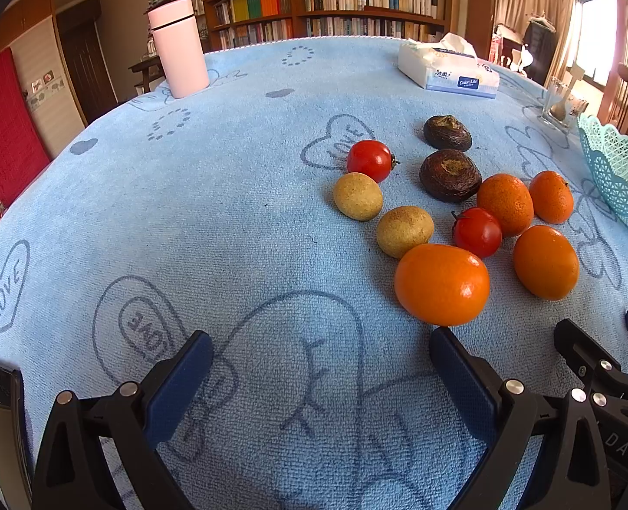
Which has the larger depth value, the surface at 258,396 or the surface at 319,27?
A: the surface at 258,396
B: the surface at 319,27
B
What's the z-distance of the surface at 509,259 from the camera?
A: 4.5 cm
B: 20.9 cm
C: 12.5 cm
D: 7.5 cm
C
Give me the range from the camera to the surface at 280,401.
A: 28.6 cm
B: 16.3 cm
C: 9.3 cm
C
